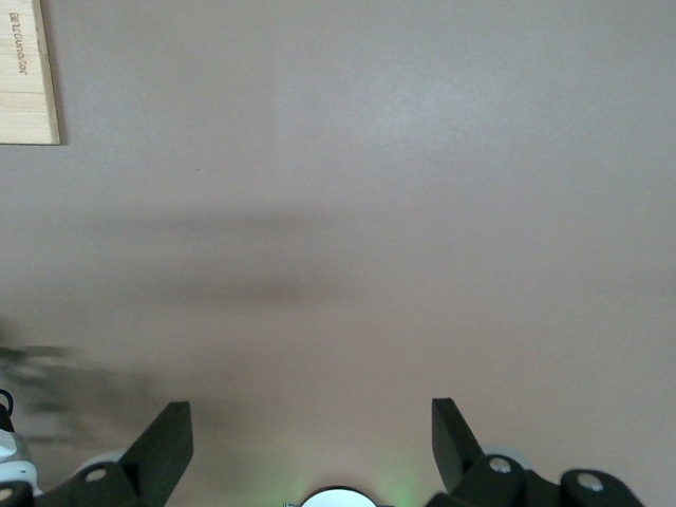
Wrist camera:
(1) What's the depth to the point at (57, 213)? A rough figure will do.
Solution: about 57 cm
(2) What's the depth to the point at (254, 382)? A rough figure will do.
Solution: about 64 cm
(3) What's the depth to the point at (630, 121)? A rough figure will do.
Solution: about 54 cm
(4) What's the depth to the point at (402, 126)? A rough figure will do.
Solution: about 54 cm
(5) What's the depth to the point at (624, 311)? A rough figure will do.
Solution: about 60 cm
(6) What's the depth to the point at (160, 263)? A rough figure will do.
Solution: about 59 cm
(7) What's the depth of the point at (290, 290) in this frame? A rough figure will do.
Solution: about 60 cm
